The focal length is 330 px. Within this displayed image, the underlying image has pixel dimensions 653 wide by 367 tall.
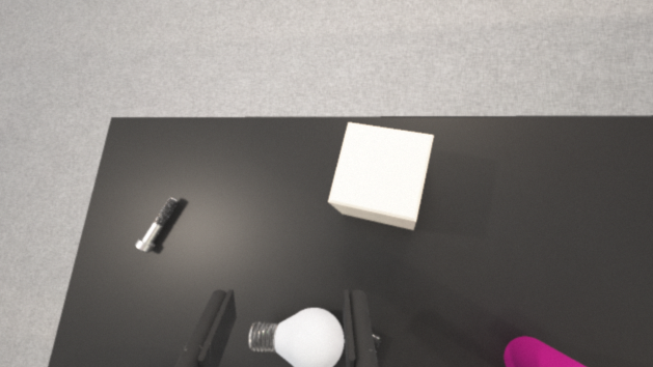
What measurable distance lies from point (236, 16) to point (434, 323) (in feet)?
4.42

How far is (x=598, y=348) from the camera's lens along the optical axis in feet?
0.59

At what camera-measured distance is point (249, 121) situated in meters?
0.26

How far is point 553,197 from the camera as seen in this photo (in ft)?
0.67

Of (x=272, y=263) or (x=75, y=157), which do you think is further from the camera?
(x=75, y=157)

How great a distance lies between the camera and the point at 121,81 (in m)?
1.31

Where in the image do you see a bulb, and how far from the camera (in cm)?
(301, 339), 18.2 cm

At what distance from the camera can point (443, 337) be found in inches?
7.81

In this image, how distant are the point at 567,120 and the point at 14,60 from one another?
2.08 m

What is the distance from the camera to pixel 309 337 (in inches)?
7.15

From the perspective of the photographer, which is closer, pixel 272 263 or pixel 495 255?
pixel 495 255

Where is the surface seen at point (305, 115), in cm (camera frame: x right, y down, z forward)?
(-7.0, -22.4, 109.6)

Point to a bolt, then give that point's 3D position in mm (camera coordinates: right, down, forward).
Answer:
[157, 226], at (-127, 32, 249)

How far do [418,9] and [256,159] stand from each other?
1.07 m

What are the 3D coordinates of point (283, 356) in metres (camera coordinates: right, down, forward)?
(-0.025, 0.099, 0.190)

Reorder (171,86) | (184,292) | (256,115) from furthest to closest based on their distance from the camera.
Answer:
(171,86) > (256,115) > (184,292)

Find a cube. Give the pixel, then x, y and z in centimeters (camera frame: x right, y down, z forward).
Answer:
[381, 174], at (3.0, -0.5, 18.1)

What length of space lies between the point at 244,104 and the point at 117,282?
0.98 metres

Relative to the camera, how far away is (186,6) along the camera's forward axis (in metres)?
1.33

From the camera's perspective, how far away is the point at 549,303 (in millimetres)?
191
